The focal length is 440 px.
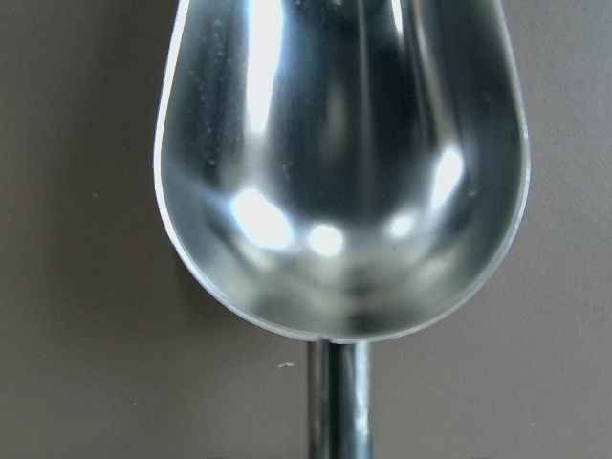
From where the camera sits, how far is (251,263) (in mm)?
137

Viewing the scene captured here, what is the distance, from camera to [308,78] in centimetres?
14.1

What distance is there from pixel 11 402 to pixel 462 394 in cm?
17.1

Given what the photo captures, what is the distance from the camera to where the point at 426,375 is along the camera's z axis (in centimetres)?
16.7

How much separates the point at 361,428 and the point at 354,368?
23mm

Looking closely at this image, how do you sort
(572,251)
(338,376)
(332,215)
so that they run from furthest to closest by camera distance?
(572,251), (332,215), (338,376)

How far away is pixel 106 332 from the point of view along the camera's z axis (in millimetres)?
164

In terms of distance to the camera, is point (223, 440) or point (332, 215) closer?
point (332, 215)

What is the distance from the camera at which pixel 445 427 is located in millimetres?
169

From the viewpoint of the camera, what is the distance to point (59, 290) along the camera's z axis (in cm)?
16.2

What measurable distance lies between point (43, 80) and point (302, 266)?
111 mm

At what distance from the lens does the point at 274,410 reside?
6.63 inches

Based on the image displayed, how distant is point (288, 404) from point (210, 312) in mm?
46

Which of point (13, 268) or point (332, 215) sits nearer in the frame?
point (332, 215)

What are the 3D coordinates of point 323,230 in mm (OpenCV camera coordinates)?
(5, 1, 140)

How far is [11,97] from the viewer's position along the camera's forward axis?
0.154 meters

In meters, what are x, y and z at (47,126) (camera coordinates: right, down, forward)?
(-0.091, -0.036, 0.155)

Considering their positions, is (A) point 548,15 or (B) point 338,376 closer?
(B) point 338,376

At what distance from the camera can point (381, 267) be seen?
13.8 centimetres

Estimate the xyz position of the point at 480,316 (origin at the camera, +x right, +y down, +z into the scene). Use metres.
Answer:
(0.064, 0.033, 0.164)

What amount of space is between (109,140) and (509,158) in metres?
0.135

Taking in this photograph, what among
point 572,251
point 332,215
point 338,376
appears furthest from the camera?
point 572,251

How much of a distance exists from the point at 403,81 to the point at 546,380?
0.123m
